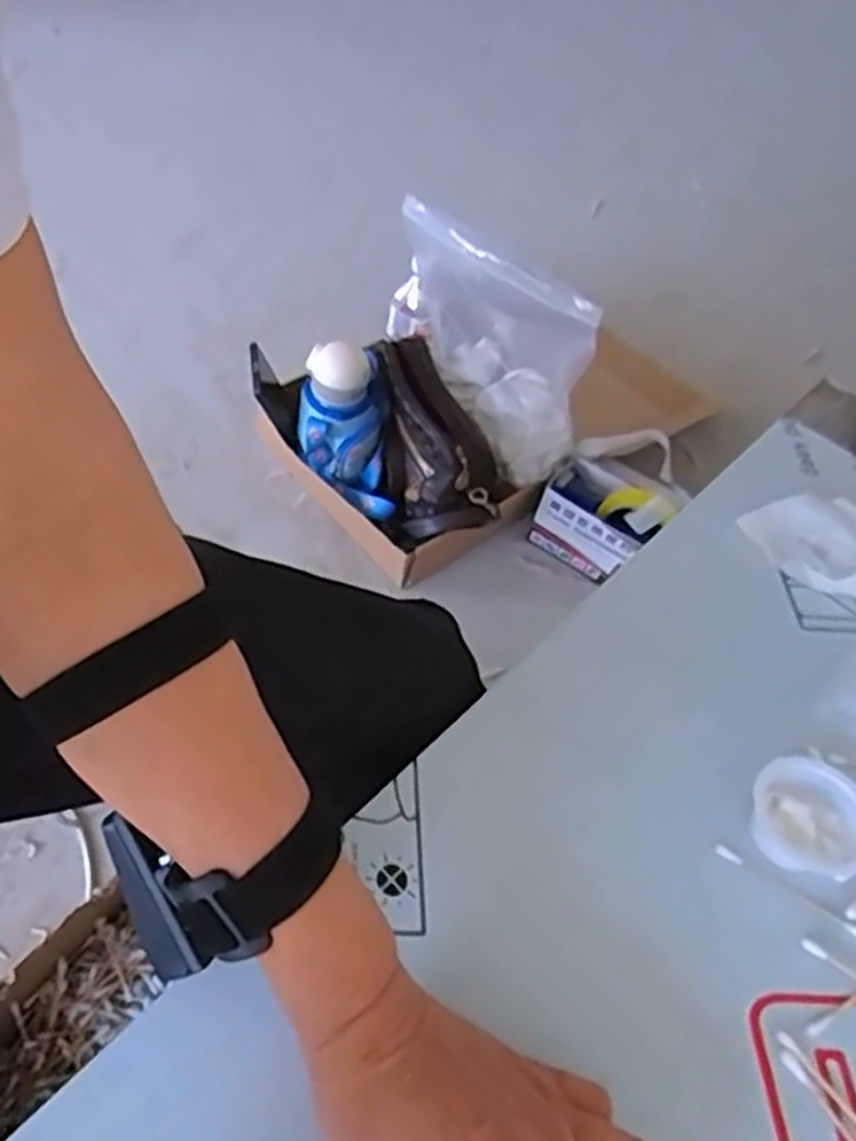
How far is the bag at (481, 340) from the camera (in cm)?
102.9
